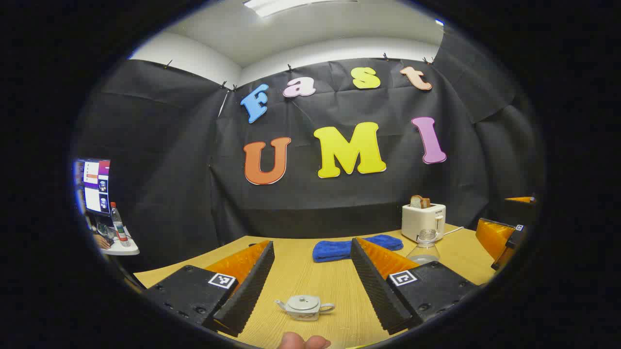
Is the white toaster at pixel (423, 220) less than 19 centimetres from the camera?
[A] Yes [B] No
[B] No
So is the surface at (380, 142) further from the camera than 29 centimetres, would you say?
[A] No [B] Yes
[B] Yes
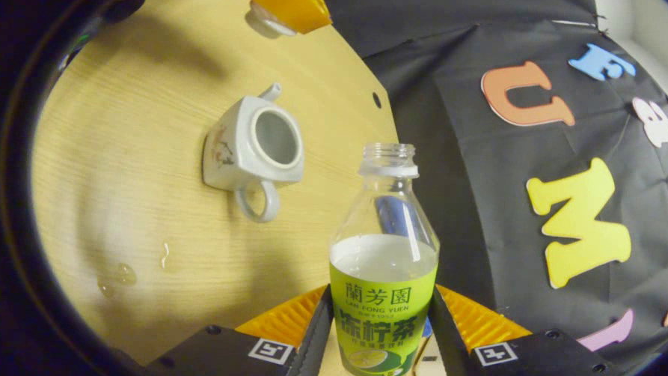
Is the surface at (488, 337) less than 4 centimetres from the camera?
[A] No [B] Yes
[A] No
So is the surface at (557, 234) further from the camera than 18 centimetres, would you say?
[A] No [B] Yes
[B] Yes
